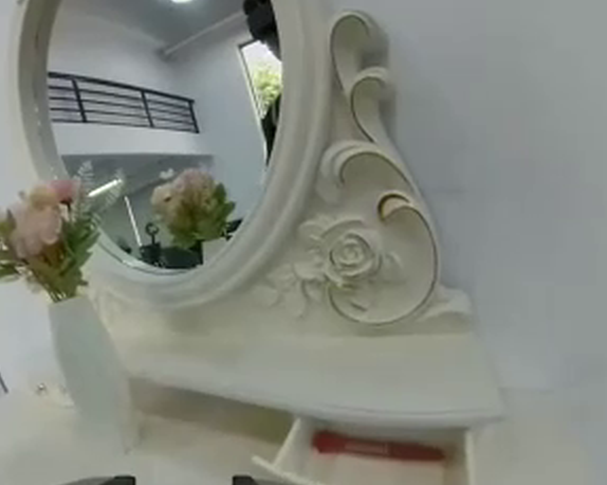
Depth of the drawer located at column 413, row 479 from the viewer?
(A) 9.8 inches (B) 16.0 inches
(A)

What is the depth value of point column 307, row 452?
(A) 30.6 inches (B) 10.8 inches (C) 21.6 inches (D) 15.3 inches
(B)

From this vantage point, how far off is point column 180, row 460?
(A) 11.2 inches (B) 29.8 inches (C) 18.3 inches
(A)

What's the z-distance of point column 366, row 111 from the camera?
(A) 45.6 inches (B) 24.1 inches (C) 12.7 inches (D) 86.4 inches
(C)

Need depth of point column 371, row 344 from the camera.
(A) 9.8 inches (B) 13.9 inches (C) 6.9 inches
(B)

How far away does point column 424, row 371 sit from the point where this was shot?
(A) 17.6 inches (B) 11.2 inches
(B)

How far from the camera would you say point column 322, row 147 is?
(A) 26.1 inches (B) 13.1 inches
(B)

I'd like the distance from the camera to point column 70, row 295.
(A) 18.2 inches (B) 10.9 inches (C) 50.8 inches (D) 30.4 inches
(B)

